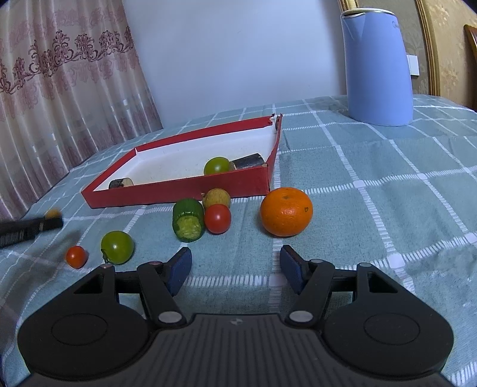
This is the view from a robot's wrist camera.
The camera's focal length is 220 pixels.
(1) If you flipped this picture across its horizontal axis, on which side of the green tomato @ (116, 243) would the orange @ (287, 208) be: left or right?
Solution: Right
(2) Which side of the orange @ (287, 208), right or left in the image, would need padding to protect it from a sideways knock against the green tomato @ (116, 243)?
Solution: Left
